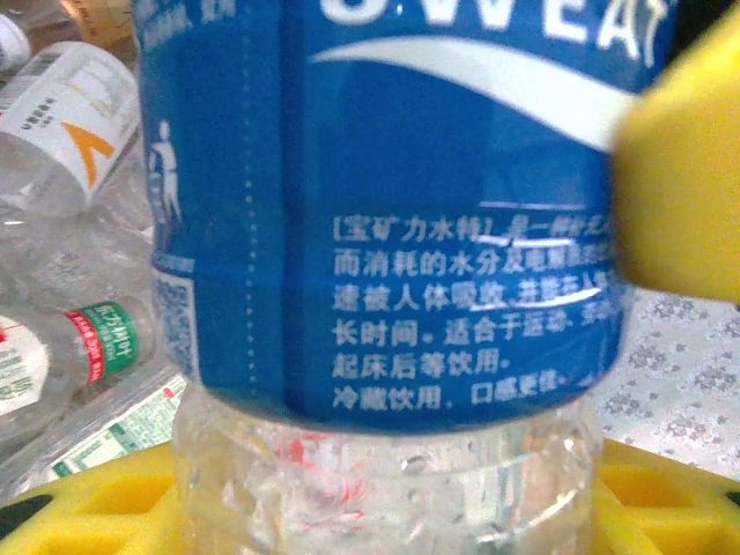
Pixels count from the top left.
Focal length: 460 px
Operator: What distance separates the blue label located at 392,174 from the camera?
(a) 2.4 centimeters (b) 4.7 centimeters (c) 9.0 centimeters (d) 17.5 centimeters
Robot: b
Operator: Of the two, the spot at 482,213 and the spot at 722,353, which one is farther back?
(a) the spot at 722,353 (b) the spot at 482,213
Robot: a
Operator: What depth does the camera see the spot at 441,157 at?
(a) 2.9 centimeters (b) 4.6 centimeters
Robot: b
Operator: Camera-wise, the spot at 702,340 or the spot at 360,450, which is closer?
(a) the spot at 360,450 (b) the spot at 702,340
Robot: a
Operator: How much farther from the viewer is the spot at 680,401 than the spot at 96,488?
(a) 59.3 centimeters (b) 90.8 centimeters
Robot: a
